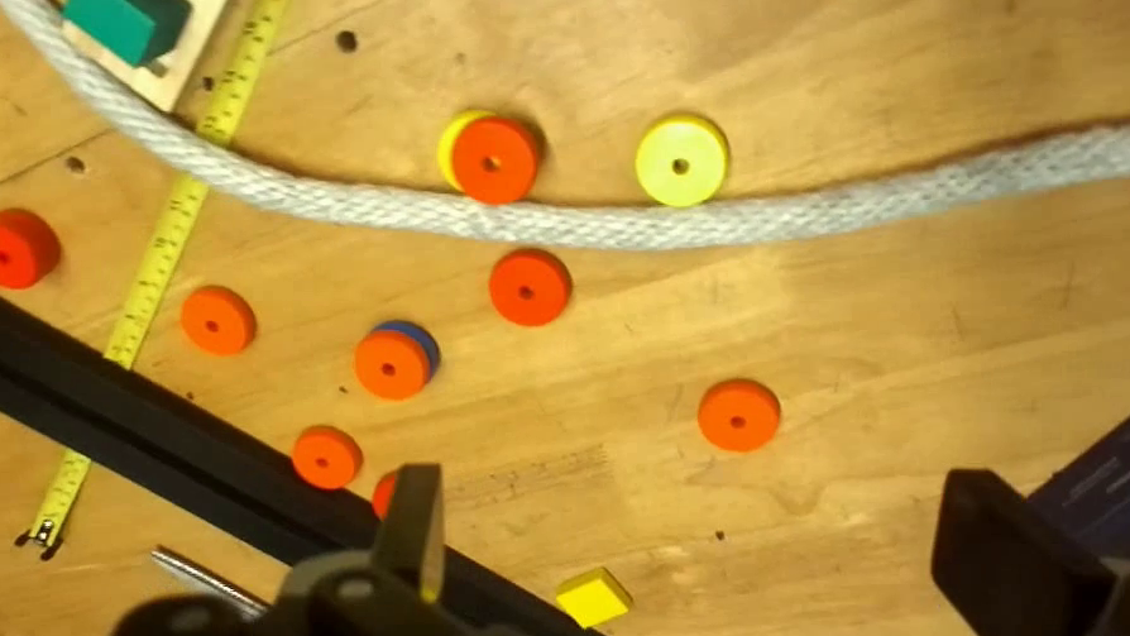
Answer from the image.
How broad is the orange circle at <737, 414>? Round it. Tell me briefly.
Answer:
Just about 4 centimetres.
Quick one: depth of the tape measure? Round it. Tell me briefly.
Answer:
Looks like 41 centimetres.
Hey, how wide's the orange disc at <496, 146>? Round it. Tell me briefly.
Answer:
Around 4 centimetres, I'd say.
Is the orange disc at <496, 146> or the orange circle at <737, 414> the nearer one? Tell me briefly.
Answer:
The orange disc, by the look of it.
